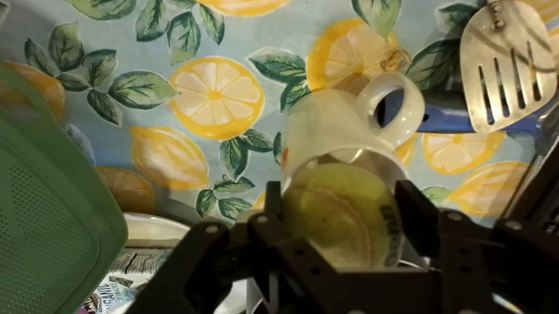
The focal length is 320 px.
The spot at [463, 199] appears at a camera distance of 13 inches.
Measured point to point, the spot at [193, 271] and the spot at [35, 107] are 10 inches apart.
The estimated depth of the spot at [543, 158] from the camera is 11 inches.
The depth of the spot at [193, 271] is 4 inches.
